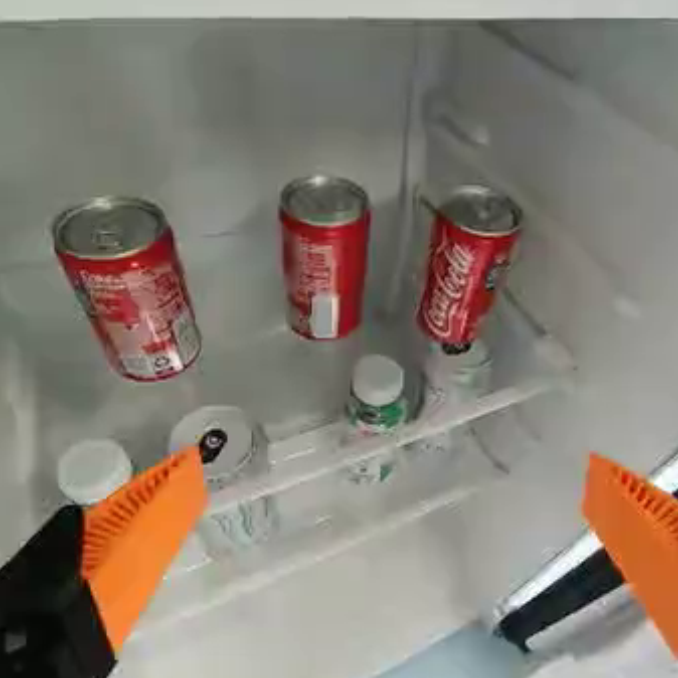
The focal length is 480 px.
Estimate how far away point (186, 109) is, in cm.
36.1
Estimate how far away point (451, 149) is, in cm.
41.9
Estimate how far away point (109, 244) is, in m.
0.24
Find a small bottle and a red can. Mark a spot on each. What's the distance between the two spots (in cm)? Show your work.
Small bottle: at (377, 407), depth: about 38.6 cm
Red can: at (113, 242), depth: about 24.6 cm
Offset across the image: about 16.3 cm
Depth offset = 38.6 - 24.6 = 14.0 cm
Straight-line distance = sqrt(offset across the image^2 + depth offset^2) = sqrt(16.3^2 + 14.0^2) = 21.5 cm
